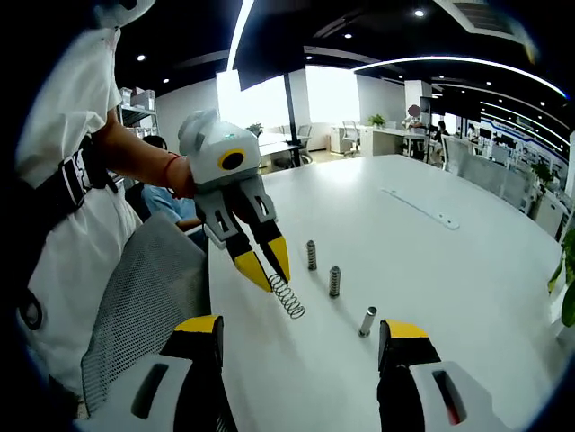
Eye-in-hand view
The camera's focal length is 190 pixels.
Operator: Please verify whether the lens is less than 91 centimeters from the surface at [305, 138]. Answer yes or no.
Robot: No
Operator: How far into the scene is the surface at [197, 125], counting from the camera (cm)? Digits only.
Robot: 14.5
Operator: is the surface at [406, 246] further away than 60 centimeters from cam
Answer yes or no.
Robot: No
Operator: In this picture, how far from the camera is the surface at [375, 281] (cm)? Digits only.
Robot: 29.7
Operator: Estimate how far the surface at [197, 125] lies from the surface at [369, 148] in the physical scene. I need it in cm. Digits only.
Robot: 411.5
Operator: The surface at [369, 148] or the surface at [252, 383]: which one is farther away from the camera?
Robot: surface at [369, 148]
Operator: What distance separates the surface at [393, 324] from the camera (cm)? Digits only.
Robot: 9.3
